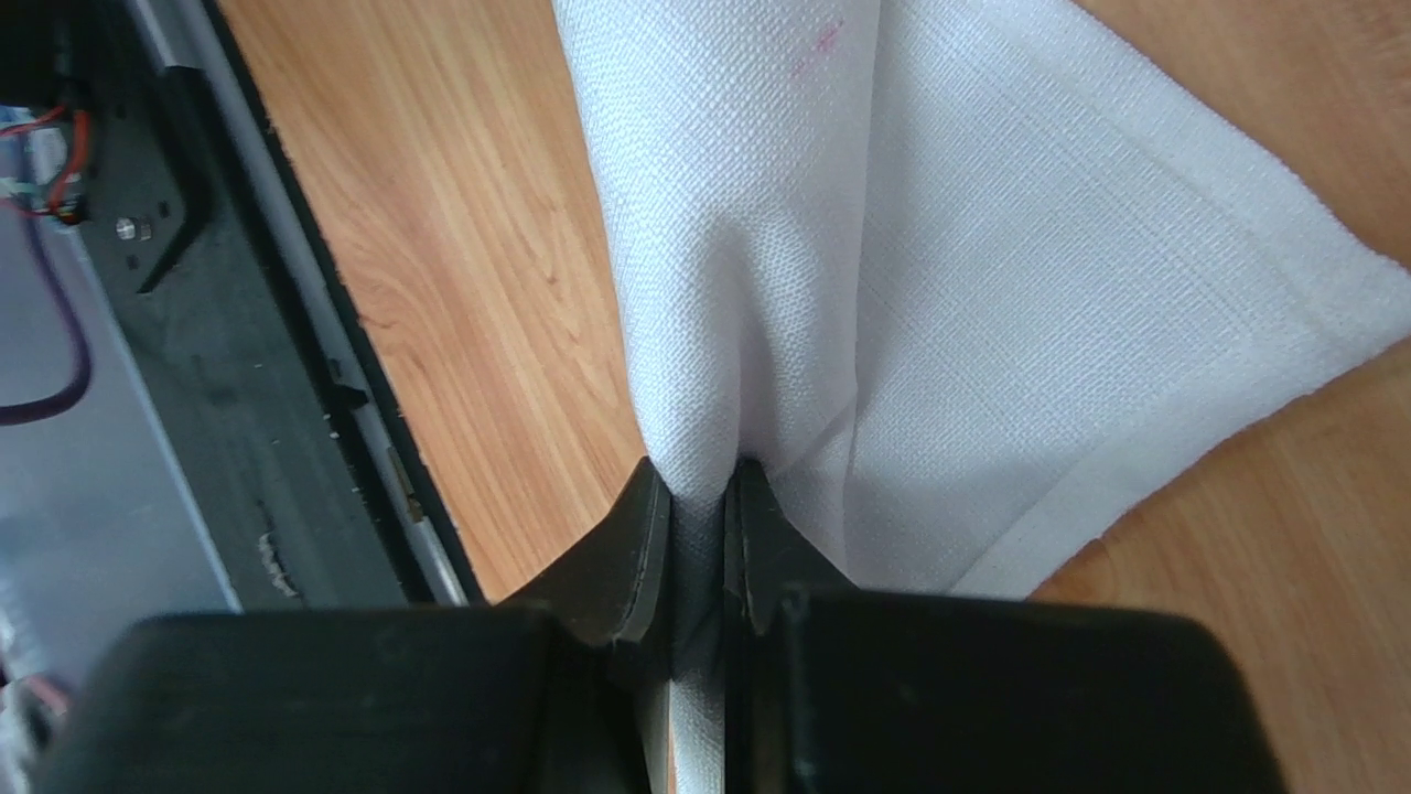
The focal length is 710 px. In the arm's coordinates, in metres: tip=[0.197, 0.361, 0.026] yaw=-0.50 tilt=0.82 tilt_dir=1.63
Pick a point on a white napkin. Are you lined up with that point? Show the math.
White napkin: pixel (987, 279)
Where the gripper would land, going straight down: (717, 463)
Offset right in the image ≈ 0.054 m
Offset up in the image ≈ 0.041 m
Image right, in the arm's axes = (cos(yaw), sin(yaw)) = (cos(-0.50), sin(-0.50)) = (0.878, -0.479)
Image up, in the arm's axes = (-sin(yaw), cos(yaw)) = (0.479, 0.878)
Move = offset right × image right + offset up × image up = 0.054 × (0.878, -0.479) + 0.041 × (0.479, 0.878) = (0.067, 0.010) m
Target = tip + move = (0.197, 0.361) + (0.067, 0.010) = (0.264, 0.371) m
Distance to move = √(0.067² + 0.010²) = 0.068 m
Lined up (within 0.02 m)? 0.068 ≥ 0.02, so no
